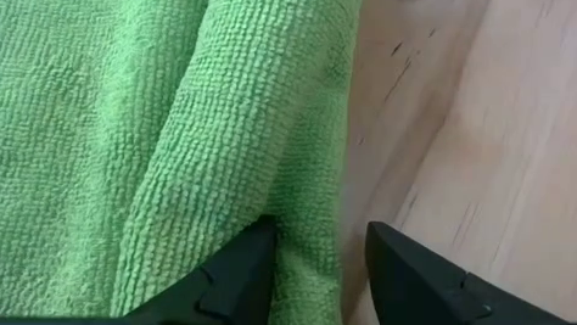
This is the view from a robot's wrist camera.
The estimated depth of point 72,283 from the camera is 4.5 in.
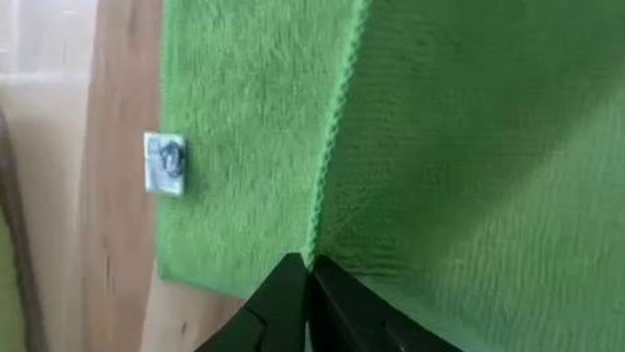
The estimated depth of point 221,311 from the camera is 5.9 in.
